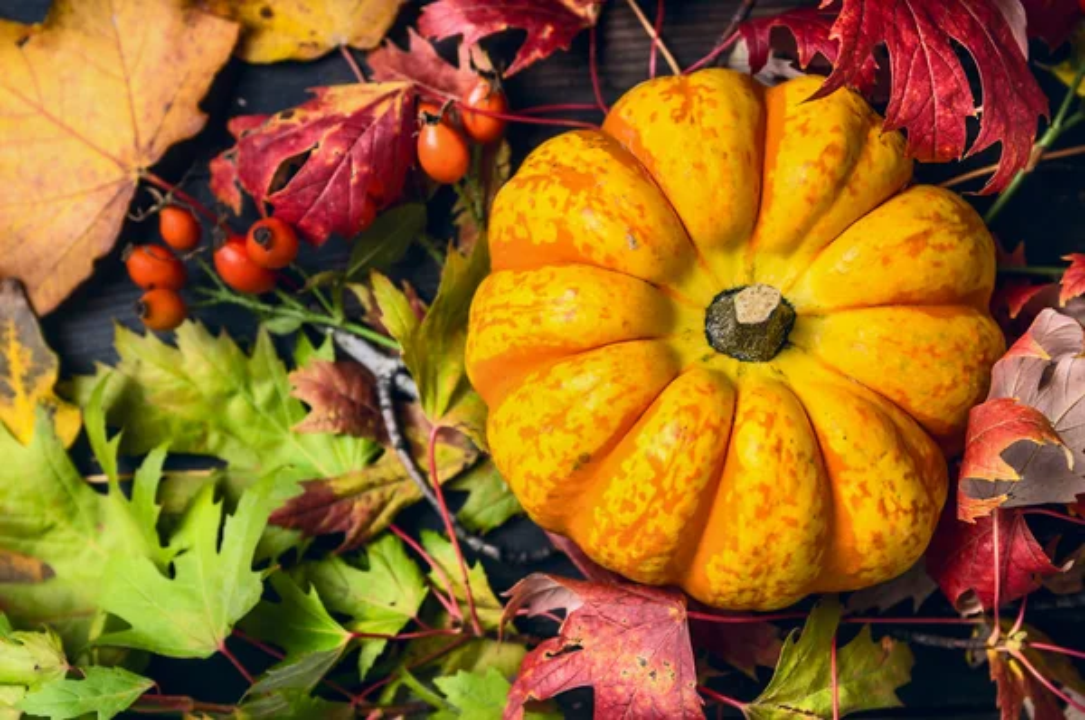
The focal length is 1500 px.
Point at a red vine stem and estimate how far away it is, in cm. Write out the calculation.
Location: (451, 529)
Edge pixels: (431, 429), (478, 634)
Apparent size = √((478 − 431)² + (634 − 429)²) = 210 px
True size ≈ 6.4 cm
Depth = focal length × true size ÷ apparent size = 1500 × 6.4 ÷ 210 = 45.7 cm
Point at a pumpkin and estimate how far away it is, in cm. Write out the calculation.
Location: (731, 341)
Edge pixels: (612, 113), (865, 583)
Apparent size = √((865 − 612)² + (583 − 113)²) = 534 px
True size ≈ 14.4 cm
Depth = focal length × true size ÷ apparent size = 1500 × 14.4 ÷ 534 = 40.4 cm
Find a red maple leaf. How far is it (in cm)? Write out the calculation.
Location: (1029, 424)
Edge pixels: (986, 514), (1066, 315)
Apparent size = √((1066 − 986)² + (514 − 315)²) = 214 px
True size ≈ 5.8 cm
Depth = focal length × true size ÷ apparent size = 1500 × 5.8 ÷ 214 = 40.7 cm
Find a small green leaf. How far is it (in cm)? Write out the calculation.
Location: (217, 406)
Edge pixels: (76, 380), (369, 460)
Apparent size = √((369 − 76)² + (460 − 380)²) = 304 px
True size ≈ 9.5 cm
Depth = focal length × true size ÷ apparent size = 1500 × 9.5 ÷ 304 = 46.9 cm
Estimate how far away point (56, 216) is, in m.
0.470
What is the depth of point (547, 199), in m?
0.412
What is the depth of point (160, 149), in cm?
47.0
